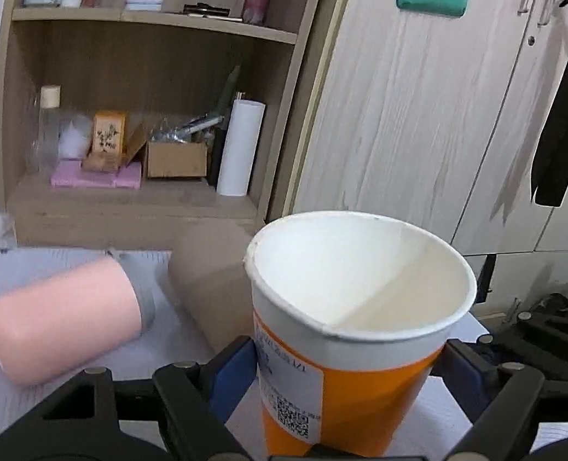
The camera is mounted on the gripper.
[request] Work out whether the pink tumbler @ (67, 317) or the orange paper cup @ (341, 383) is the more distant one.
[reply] The pink tumbler
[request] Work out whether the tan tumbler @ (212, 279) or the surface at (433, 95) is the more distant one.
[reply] The surface at (433, 95)
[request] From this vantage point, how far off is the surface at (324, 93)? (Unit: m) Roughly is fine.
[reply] 0.60 metres
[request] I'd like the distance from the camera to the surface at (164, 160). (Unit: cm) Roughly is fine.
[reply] 75 centimetres
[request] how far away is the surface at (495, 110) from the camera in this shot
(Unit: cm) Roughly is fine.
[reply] 70 centimetres
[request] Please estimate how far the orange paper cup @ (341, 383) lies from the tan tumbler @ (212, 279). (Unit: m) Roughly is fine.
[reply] 0.17 metres
